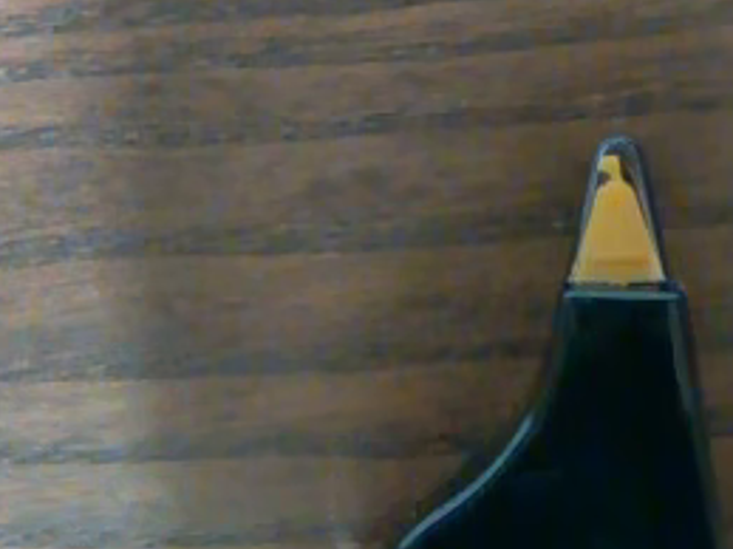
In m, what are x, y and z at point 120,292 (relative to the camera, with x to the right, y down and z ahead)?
(-0.025, 0.002, 0.103)

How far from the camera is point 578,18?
0.291ft

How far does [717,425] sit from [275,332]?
0.05 metres

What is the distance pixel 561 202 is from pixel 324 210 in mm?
24

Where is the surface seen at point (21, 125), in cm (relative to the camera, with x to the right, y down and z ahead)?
(-3.3, -1.4, 10.2)

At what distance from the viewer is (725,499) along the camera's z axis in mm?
93

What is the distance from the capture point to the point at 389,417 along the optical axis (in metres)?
0.10

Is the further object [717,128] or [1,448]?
[1,448]

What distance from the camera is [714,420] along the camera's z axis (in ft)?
0.30

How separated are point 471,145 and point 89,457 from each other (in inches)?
2.12

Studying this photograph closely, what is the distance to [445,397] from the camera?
97 millimetres

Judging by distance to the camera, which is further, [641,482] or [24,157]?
[24,157]

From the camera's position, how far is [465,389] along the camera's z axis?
97mm

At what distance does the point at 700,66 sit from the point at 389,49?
3.0 cm

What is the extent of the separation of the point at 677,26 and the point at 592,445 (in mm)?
41

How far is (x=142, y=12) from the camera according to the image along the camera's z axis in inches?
3.84

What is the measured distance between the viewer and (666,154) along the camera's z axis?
89 mm

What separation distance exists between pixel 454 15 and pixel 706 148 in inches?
1.09

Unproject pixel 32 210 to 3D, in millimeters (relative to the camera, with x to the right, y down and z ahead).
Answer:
(-33, -6, 103)

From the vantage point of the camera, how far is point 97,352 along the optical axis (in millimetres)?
104
